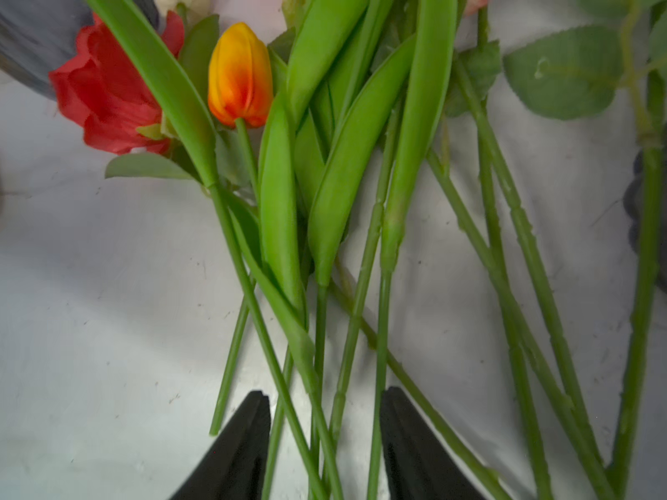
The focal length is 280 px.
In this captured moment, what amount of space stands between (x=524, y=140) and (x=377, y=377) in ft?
0.429

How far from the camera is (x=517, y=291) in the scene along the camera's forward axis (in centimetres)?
13.6

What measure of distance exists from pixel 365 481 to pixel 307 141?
0.522ft

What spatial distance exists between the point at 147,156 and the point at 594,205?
0.223 meters

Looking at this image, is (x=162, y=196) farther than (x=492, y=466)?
Yes

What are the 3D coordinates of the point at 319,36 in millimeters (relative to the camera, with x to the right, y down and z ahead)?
(-7, -93, 128)

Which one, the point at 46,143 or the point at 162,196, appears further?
the point at 46,143

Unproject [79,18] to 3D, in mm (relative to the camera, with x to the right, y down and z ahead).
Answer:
(-143, -122, 149)

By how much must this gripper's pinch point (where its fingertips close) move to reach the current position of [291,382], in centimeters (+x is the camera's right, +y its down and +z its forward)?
(-2.0, 1.9, 5.7)

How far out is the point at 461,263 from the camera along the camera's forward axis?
142mm

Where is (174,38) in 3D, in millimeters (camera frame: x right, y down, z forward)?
(-85, -105, 144)

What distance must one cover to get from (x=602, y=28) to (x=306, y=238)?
0.468ft

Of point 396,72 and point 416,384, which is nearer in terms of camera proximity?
point 396,72

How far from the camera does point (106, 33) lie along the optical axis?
0.126 metres

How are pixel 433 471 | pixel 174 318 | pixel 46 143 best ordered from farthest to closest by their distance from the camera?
1. pixel 46 143
2. pixel 174 318
3. pixel 433 471

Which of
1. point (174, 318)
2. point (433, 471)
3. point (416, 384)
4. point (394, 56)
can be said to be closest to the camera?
point (433, 471)

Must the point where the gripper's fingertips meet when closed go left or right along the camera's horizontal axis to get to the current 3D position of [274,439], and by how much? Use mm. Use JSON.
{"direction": "left", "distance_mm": 29}

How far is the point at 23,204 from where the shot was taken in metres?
0.207

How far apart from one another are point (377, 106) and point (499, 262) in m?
0.090

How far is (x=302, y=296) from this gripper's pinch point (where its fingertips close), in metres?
0.048

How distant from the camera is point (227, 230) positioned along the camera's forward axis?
0.455 feet

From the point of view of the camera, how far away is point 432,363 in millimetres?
141

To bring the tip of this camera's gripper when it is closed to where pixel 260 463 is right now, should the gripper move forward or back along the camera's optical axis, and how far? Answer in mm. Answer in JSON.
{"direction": "back", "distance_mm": 29}

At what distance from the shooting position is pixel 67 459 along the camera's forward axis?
177 millimetres

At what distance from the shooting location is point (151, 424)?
0.549ft

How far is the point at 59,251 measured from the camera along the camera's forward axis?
195 mm

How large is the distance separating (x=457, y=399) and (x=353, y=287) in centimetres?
6.9
